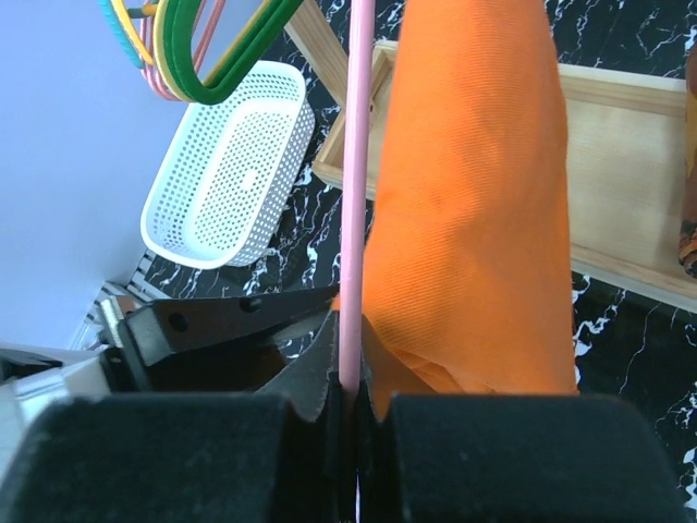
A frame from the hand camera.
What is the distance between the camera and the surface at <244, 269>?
Its depth is about 71.2 centimeters.
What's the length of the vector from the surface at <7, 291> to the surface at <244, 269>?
~40.7 centimeters
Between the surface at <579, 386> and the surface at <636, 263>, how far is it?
Best guess: 15.5 centimeters.
